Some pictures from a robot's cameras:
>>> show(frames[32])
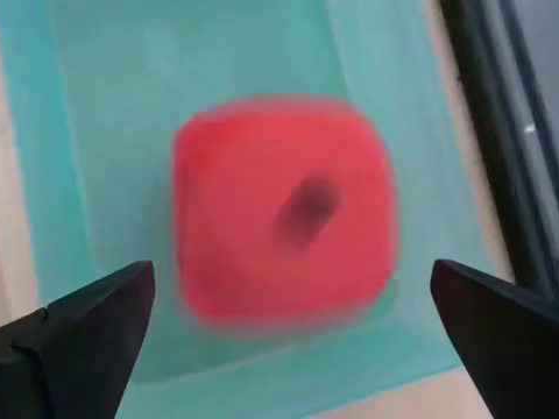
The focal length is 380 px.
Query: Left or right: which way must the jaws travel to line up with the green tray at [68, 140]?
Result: Left
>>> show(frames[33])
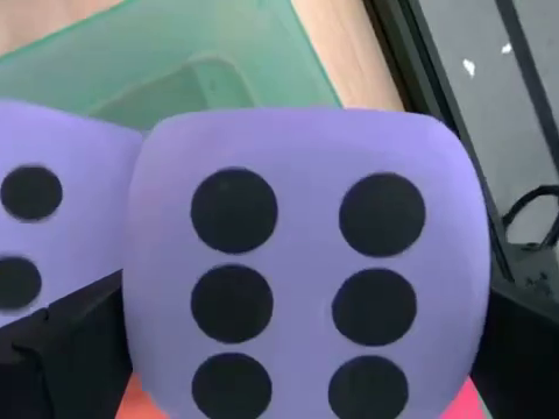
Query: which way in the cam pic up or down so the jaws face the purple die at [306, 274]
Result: Up
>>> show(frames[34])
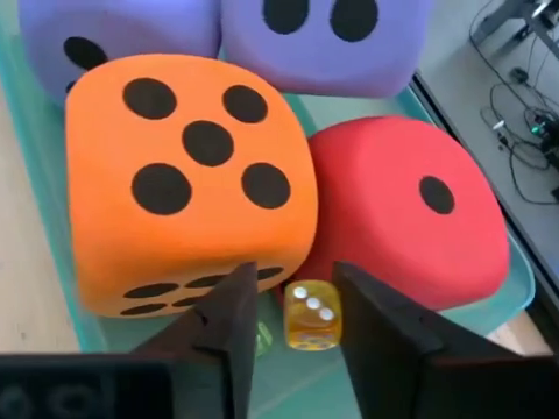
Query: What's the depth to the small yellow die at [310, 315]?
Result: 10.1 cm
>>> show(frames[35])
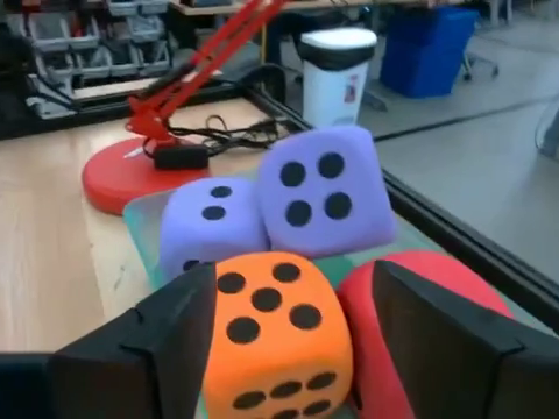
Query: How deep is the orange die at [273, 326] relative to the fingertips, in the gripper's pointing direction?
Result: 5.3 cm
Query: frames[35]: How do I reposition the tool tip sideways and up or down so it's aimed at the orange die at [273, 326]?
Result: Left by 0.3 cm, down by 5.9 cm
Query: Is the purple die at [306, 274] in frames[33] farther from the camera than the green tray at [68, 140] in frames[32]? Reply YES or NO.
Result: NO
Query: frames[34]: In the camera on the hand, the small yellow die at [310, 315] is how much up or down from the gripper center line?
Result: Down by 0.6 cm
